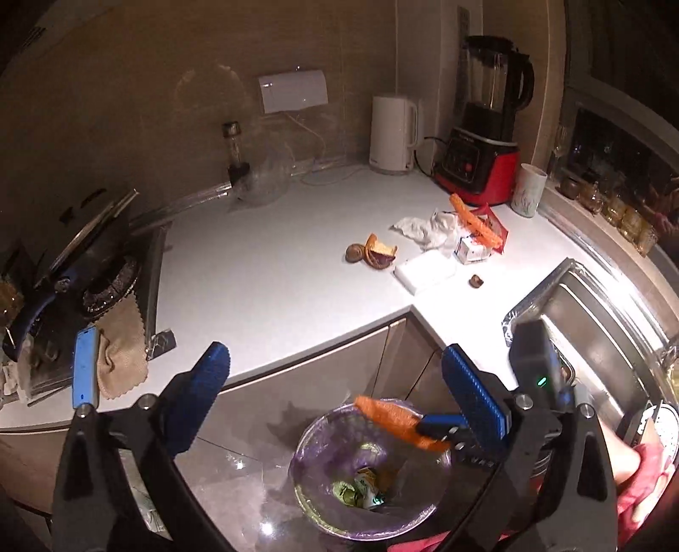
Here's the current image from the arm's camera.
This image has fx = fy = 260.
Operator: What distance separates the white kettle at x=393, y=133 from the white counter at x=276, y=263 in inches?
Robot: Approximately 20.2 in.
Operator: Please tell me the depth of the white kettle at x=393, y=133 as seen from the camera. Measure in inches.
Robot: Approximately 26.2 in.
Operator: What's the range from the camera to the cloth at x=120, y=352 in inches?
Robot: I'd estimate 12.7 in.
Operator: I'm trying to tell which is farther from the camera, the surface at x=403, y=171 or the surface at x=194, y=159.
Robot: The more distant is the surface at x=403, y=171.
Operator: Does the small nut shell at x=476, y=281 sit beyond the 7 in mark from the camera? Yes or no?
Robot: yes
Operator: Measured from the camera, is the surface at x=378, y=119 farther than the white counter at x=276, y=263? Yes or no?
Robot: yes
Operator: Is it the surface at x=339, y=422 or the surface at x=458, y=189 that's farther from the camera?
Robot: My answer is the surface at x=458, y=189.
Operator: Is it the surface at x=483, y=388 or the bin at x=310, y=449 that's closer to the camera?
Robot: The surface at x=483, y=388, it seems.
